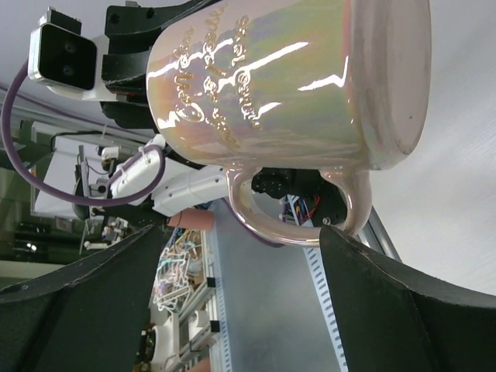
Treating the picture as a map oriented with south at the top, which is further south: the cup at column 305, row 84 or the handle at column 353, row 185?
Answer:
the cup
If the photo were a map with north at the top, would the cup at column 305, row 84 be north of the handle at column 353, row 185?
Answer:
yes
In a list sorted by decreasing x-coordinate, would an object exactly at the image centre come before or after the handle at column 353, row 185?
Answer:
after
